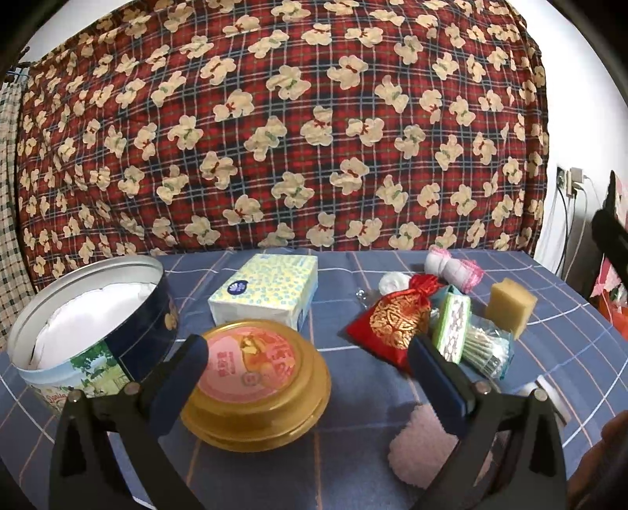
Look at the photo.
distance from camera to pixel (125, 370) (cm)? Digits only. 15.6
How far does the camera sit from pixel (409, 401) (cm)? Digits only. 17.0
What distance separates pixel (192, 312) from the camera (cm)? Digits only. 29.3
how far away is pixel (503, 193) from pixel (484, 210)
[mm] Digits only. 88
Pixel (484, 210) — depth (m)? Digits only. 0.461
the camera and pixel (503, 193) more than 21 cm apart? Yes.
